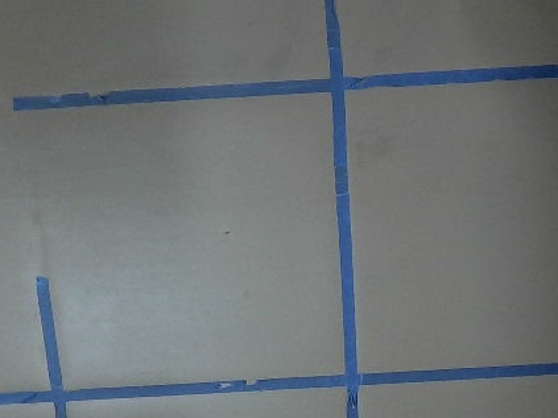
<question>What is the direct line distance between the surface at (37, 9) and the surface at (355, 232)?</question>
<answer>about 29.2 cm</answer>
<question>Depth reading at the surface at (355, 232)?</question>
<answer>about 48.3 cm</answer>
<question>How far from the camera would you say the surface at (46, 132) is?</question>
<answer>about 49.7 cm</answer>
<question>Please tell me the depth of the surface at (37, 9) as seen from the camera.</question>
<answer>about 48.7 cm</answer>
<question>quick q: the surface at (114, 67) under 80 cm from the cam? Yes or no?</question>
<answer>yes</answer>
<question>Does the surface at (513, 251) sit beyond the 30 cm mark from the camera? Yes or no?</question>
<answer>yes</answer>
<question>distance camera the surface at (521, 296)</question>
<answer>about 47.6 cm</answer>
